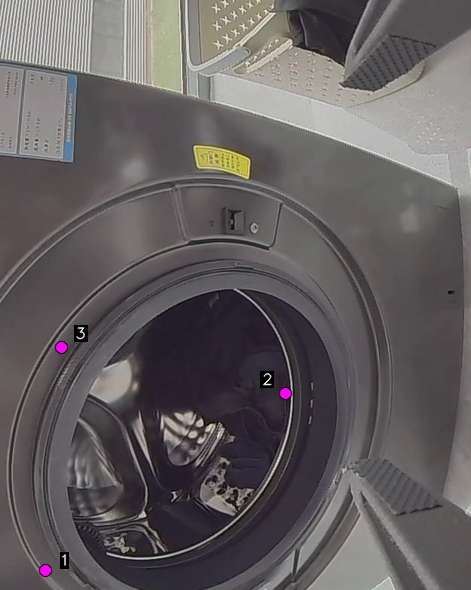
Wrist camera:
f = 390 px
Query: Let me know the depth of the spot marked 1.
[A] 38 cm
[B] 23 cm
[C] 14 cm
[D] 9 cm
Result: [B]
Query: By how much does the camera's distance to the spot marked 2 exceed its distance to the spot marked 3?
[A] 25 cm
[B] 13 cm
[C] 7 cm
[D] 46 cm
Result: [A]
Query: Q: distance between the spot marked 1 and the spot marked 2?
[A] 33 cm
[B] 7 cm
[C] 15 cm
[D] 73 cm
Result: [A]
